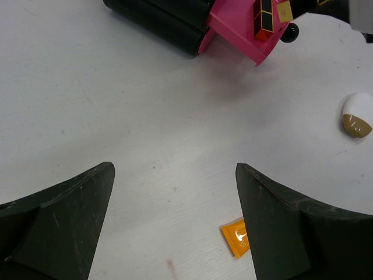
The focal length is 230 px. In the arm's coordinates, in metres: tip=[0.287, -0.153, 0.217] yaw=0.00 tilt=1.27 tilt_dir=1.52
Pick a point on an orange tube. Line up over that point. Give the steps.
Orange tube: pixel (234, 238)
Where the gripper would land: (157, 204)
Error right in the image: about 0.110 m
Error up in the image: about -0.046 m
Image right, in the arm's axes = (cos(yaw), sin(yaw)) = (cos(0.00), sin(0.00)) = (1.000, 0.000)
Image up, in the arm's axes = (-sin(yaw), cos(yaw)) = (0.000, 1.000)
Move = error right * image right + error up * image up = 0.110 * (1.000, 0.000) + (-0.046) * (0.000, 1.000) = (0.110, -0.046) m
New position = tip + move = (0.287, -0.153) + (0.110, -0.046) = (0.397, -0.199) m
Distance to move = sqrt(0.110^2 + (-0.046)^2) = 0.119 m
Lined up to begin with (within 0.02 m)? 0.119 >= 0.02, so no
